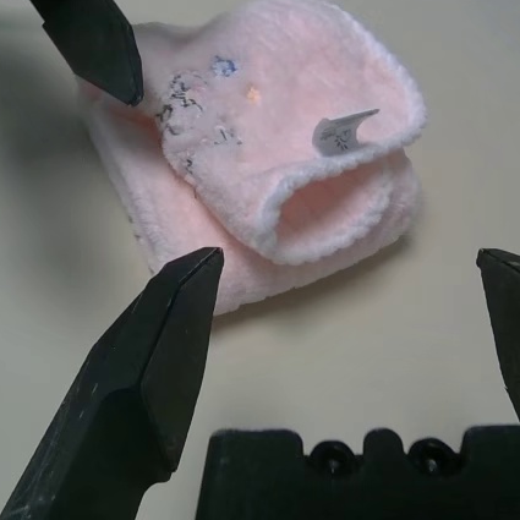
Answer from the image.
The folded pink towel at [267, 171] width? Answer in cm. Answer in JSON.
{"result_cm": 15.5}
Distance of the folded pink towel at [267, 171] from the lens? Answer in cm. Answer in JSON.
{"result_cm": 19.0}
